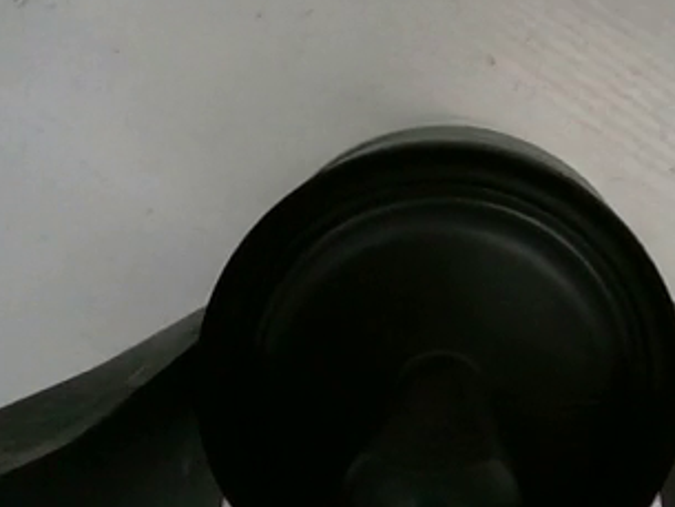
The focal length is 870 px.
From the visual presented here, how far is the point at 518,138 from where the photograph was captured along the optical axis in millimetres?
205

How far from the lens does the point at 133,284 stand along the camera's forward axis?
0.753 feet

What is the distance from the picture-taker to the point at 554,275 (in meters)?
0.103

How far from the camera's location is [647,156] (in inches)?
7.92

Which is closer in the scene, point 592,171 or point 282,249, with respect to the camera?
point 282,249

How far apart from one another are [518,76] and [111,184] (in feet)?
0.342

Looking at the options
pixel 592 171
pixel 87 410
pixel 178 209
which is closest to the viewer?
pixel 87 410

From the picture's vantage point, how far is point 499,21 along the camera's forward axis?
0.667 ft

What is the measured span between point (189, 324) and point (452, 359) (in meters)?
0.048

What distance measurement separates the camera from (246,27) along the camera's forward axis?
21.5 centimetres

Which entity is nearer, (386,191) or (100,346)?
(386,191)

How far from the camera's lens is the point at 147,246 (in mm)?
227

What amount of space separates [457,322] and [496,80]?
115 millimetres

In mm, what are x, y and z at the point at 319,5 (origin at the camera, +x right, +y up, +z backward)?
(-4, 60, -211)

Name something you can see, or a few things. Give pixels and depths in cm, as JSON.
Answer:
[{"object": "black cap", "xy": [439, 368], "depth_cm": 10.1}]

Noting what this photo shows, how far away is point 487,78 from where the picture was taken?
0.206m

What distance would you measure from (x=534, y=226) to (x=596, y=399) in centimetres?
2.3

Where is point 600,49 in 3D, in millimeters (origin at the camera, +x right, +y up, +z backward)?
(63, 49, -200)
